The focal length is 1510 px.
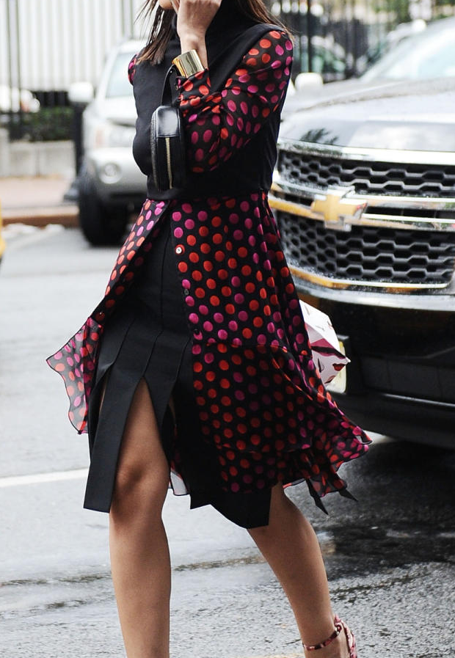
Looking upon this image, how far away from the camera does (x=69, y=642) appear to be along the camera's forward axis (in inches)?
157

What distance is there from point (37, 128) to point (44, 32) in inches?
149

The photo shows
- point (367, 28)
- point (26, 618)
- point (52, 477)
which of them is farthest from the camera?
point (367, 28)

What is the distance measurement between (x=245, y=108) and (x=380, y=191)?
1.92 metres

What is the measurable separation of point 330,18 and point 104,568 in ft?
59.1

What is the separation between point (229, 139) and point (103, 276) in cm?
850

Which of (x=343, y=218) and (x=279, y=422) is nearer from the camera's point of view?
(x=279, y=422)

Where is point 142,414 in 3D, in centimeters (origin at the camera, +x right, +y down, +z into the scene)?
(-17, 17, 300)

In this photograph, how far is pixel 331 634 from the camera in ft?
10.7

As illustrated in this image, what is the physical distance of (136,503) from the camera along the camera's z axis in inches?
118

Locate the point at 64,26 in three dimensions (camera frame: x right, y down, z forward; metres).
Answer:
(-2.41, -4.46, 22.31)

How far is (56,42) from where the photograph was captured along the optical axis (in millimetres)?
24786

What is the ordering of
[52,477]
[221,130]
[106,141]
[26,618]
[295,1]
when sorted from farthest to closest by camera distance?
1. [295,1]
2. [106,141]
3. [52,477]
4. [26,618]
5. [221,130]

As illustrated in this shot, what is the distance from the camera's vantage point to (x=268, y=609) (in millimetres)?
4238

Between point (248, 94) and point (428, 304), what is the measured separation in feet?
5.82

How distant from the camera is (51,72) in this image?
2278 centimetres

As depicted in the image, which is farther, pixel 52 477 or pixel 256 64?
pixel 52 477

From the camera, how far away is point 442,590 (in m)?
4.34

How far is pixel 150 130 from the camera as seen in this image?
293cm

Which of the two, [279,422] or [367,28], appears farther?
[367,28]

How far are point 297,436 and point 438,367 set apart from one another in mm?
1538

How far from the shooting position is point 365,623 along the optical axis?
13.4 feet

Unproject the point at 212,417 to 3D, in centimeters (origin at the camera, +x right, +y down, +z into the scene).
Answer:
(-3, 18, 303)
